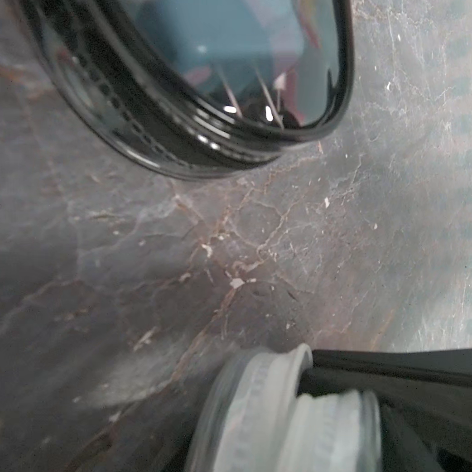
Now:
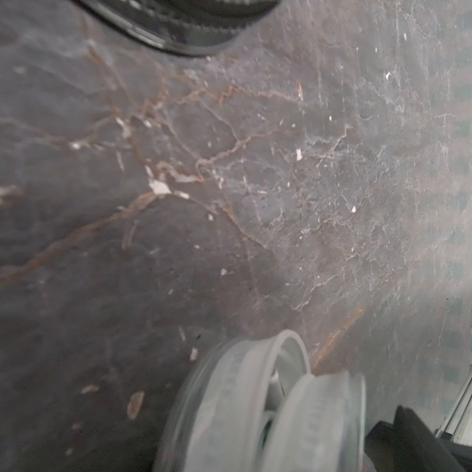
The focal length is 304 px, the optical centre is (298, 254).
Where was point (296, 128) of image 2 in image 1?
[322, 180]
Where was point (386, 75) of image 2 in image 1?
[387, 86]
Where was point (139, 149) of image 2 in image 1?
[219, 260]
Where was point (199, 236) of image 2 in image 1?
[267, 306]
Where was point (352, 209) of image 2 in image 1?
[374, 227]
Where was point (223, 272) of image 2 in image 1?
[288, 326]
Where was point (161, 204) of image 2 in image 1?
[240, 294]
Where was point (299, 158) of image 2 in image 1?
[327, 205]
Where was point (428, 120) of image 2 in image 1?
[429, 107]
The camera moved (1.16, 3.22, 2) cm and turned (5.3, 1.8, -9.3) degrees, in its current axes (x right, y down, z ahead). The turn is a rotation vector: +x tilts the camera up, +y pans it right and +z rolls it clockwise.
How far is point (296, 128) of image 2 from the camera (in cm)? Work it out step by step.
Match in image 1: (322, 180)
Lens distortion: small, but non-square pixels can throw off triangulation
Estimated depth ≈ 12.9 cm
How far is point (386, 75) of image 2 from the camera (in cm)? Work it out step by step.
Match in image 1: (387, 86)
Lens distortion: small, but non-square pixels can throw off triangulation
Estimated depth ≈ 19.7 cm
